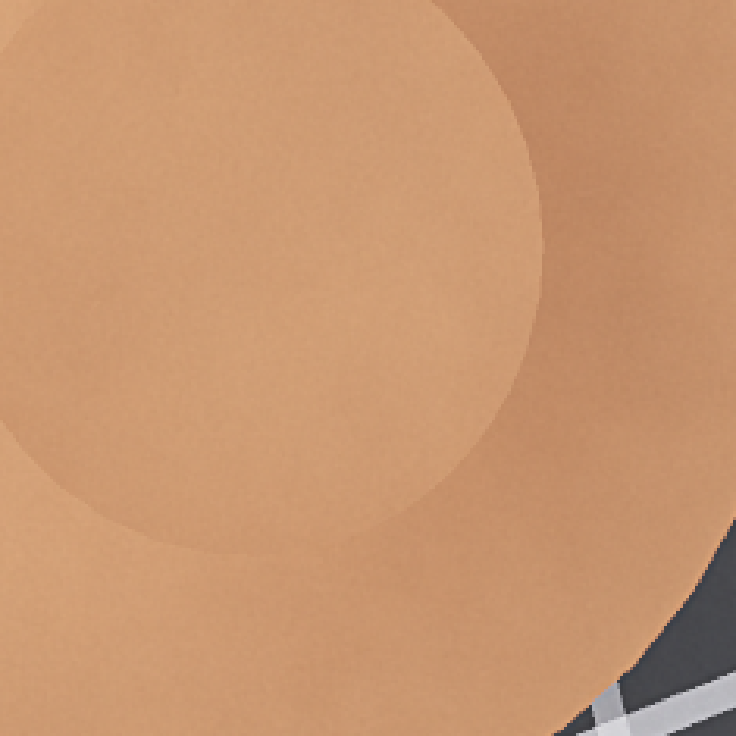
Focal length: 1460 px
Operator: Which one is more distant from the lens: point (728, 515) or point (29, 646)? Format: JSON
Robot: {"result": "point (728, 515)"}
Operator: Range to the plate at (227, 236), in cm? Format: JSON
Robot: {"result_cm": 21.3}
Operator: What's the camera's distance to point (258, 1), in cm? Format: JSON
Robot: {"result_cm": 21.4}
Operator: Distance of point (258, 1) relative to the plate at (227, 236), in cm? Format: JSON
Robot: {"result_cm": 3.5}
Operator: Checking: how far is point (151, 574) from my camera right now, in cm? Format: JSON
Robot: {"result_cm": 20.7}
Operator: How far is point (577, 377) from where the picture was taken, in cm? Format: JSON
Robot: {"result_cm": 23.1}
